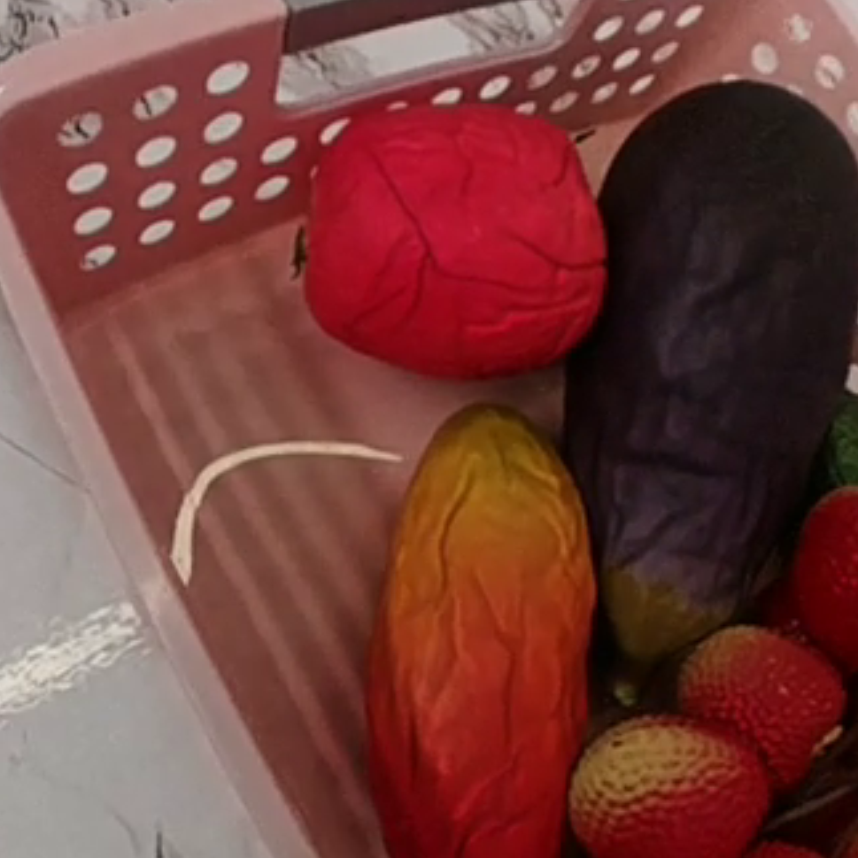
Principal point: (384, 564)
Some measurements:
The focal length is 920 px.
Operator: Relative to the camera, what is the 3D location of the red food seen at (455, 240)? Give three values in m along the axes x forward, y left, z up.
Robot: [0.169, -0.014, 0.062]
